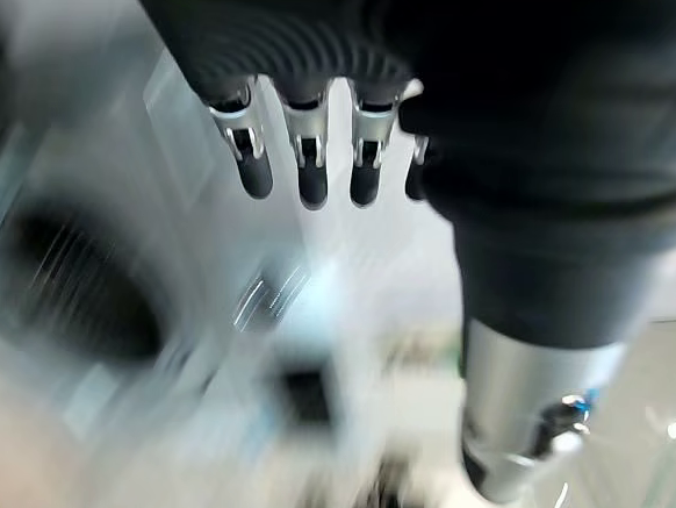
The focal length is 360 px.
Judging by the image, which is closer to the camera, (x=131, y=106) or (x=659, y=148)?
(x=659, y=148)

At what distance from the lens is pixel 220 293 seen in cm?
42.6

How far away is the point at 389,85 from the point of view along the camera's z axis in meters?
0.137

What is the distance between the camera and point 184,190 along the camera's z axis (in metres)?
0.383

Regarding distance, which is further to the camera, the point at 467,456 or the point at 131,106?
the point at 131,106

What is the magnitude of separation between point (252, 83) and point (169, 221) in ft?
0.925

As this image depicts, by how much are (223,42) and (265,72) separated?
12mm

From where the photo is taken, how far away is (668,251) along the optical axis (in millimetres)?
60

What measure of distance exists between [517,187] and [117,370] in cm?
60.2

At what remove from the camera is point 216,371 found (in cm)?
48.6

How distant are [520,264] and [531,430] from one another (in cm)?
5.9

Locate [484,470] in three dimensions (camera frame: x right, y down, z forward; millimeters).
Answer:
(50, 74, 118)

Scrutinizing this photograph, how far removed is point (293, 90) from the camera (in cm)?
15.3

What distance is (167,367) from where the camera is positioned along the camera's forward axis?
502mm

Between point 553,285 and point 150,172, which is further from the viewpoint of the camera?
point 150,172

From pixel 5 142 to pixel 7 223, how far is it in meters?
0.097

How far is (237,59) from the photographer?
103 millimetres

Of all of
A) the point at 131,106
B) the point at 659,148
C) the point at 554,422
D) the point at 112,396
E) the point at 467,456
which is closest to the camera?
the point at 659,148

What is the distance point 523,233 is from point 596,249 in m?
0.012

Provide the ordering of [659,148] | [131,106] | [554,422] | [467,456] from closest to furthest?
[659,148], [554,422], [467,456], [131,106]

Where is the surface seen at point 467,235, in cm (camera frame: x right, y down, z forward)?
(2.5, -0.4, 7.0)

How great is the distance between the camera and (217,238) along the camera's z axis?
39.8 centimetres

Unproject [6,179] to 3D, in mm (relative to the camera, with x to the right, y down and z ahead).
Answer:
(-348, -77, 404)
